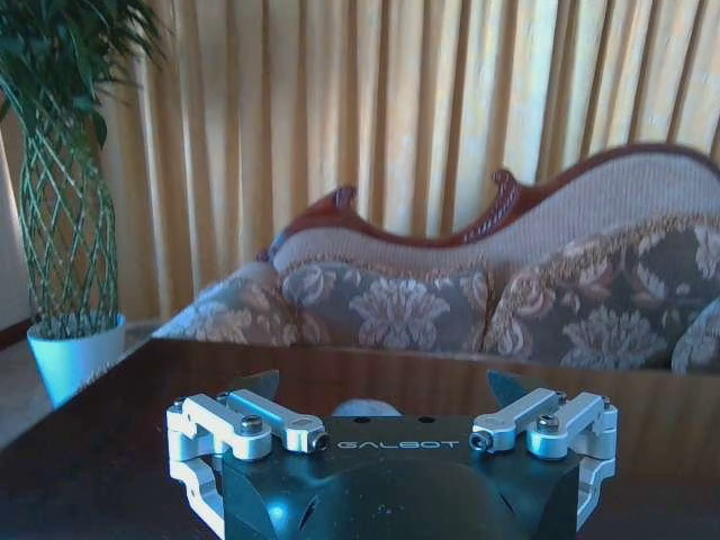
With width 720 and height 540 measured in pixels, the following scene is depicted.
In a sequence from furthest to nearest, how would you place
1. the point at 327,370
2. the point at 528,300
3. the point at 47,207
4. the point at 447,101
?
1. the point at 447,101
2. the point at 47,207
3. the point at 528,300
4. the point at 327,370

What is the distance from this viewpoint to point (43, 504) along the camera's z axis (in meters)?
0.292

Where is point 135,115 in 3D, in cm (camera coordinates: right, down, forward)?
(-110.4, -78.4, 214.6)

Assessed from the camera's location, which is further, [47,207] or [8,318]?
[8,318]

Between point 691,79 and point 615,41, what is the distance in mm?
377

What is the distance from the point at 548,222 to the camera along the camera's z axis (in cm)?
155.3

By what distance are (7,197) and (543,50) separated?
8.814 feet

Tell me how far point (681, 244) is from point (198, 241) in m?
2.042

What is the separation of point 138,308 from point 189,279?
0.357 m

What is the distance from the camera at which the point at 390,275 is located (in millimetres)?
1470

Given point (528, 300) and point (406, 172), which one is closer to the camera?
point (528, 300)

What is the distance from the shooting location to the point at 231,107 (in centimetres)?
211.0

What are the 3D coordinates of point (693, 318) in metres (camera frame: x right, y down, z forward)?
(0.974, 0.126, 1.292)

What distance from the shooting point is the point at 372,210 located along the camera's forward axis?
2203 millimetres

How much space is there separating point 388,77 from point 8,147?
1923 millimetres

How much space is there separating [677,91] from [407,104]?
1.196 m

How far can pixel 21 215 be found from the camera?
1.526 meters

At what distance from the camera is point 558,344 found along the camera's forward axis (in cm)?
132.9

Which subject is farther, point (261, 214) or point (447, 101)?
point (261, 214)

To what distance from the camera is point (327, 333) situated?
1.412m

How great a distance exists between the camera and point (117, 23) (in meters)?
1.580

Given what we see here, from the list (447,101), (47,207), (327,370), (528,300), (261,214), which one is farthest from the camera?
(261,214)

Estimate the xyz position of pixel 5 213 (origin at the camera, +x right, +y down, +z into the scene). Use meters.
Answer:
(-1.827, -0.322, 2.250)
